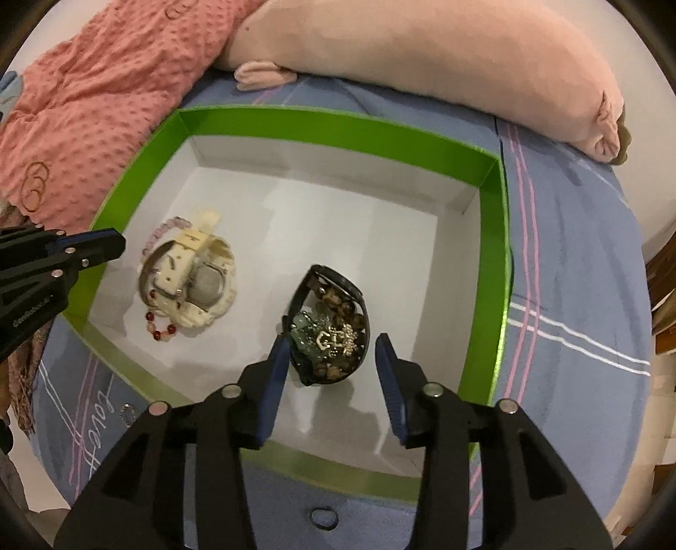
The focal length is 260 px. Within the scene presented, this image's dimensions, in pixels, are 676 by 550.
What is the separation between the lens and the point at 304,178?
0.221m

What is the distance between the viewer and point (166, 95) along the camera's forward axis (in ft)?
0.826

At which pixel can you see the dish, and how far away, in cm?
[338, 279], 15.3 cm

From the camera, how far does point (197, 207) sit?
0.219m

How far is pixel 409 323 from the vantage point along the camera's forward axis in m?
0.175

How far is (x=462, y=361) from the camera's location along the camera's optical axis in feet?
0.431

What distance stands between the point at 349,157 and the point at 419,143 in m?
0.058

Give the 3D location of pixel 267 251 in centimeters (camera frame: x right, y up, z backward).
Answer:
(-5.3, 1.9, -19.9)

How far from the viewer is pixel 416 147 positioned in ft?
0.524

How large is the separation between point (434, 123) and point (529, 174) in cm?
13.3

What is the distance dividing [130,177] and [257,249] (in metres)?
0.134

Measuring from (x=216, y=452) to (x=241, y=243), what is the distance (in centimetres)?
17.5

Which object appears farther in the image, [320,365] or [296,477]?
[320,365]

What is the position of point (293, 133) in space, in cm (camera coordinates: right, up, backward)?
(-3.2, 11.3, -18.2)

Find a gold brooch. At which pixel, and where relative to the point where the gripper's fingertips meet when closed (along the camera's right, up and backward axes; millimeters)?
(334,339), offset (-1, -1, -23)

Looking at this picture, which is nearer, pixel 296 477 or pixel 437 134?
pixel 296 477

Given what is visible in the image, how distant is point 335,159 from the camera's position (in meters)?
0.196

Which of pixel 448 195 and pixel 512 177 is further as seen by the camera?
pixel 512 177

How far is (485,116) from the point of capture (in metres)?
0.268
